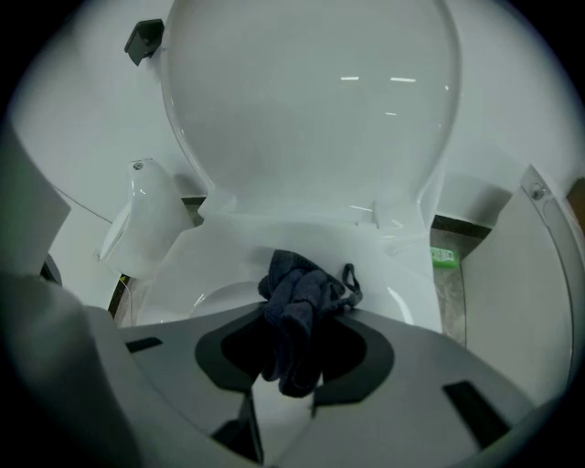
What's the 3D distance point (415, 232) to point (182, 140)?
0.343 meters
how about point (415, 232), is it farther than 0.2 meters from the camera
No
Is it point (326, 281) or point (315, 251) that's farther from the camera?
Point (315, 251)
Say whether point (231, 186) is located less than 0.5 meters from the camera that shot this.
Yes
Give me the range from the camera to point (379, 151).
0.109 meters
